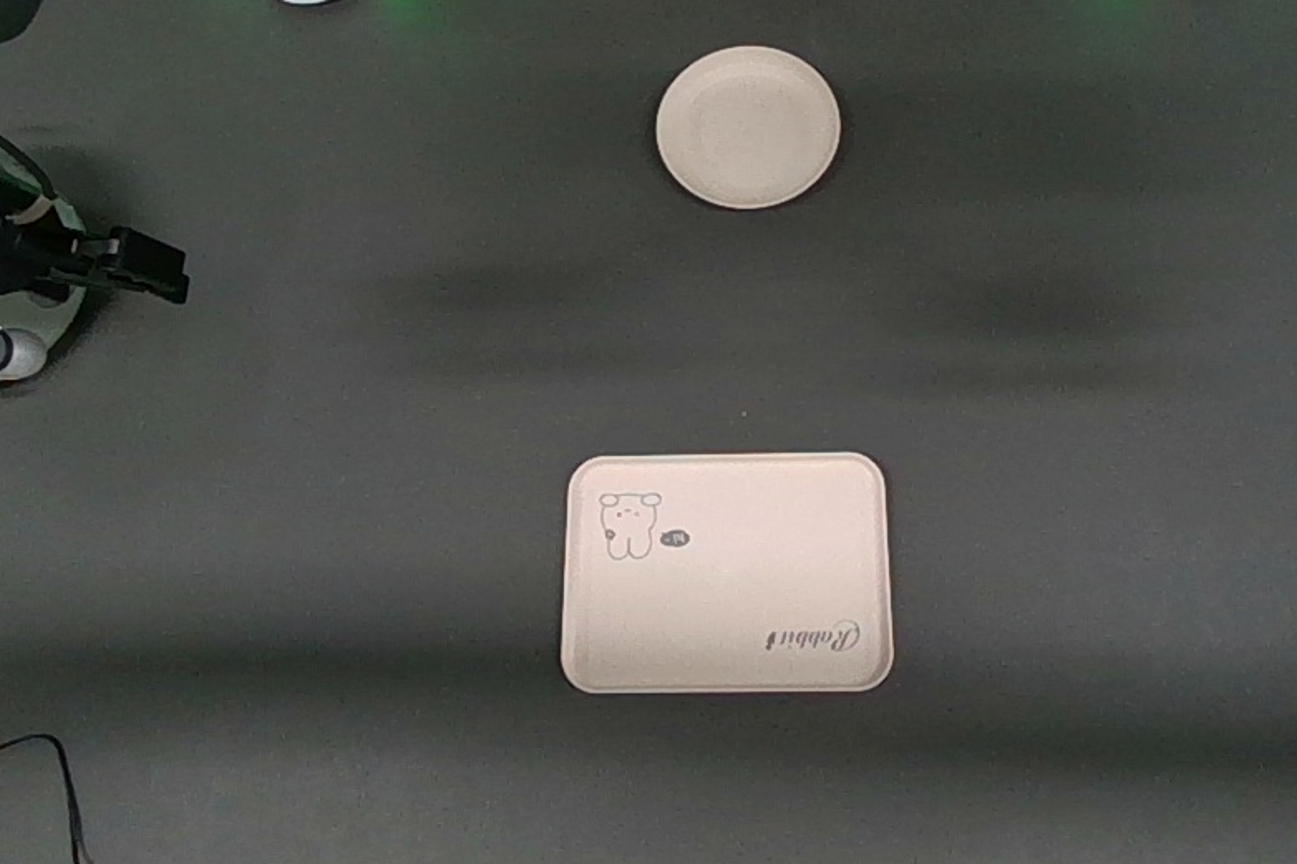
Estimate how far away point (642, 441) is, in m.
1.071
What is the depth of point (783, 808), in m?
0.949
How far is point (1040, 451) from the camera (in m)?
1.047
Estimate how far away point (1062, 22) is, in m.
1.213
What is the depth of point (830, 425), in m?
1.068
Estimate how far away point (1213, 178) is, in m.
1.138
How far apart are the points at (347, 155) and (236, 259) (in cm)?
16.2
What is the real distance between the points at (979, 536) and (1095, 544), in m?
0.107
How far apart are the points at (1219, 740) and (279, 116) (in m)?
1.141
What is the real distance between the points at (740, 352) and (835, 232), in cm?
16.4
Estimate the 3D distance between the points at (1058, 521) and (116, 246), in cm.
81.2
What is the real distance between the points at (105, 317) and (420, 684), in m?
0.523
